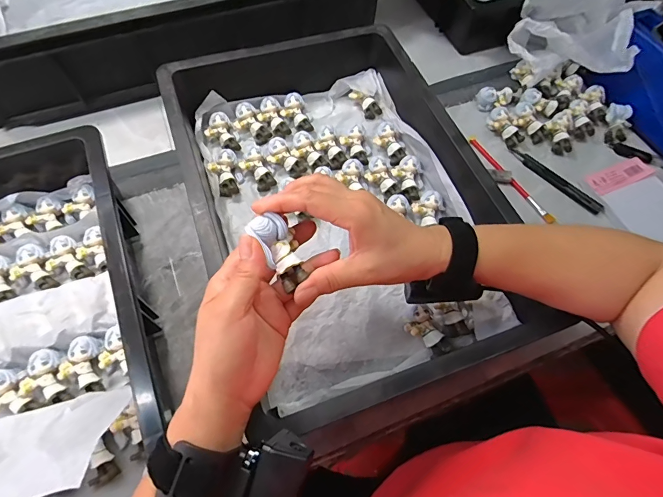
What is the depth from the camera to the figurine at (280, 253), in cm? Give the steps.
Opposite edges: (257, 216), (302, 281)
True span parallel to the image plane ≈ 6.1 cm
Apparent span = √((302 − 257)² + (281 − 216)²) = 79 px
Focal length ≈ 380 px
Distance = focal length × true span / apparent span = 380 × 6.1 / 79 = 29.3 cm
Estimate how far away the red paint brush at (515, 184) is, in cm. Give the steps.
Opposite edges: (468, 138), (553, 223)
True span parallel to the image plane ≈ 16.7 cm
Apparent span = √((553 − 468)² + (223 − 138)²) = 120 px
Distance = focal length × true span / apparent span = 380 × 16.7 / 120 = 52.9 cm
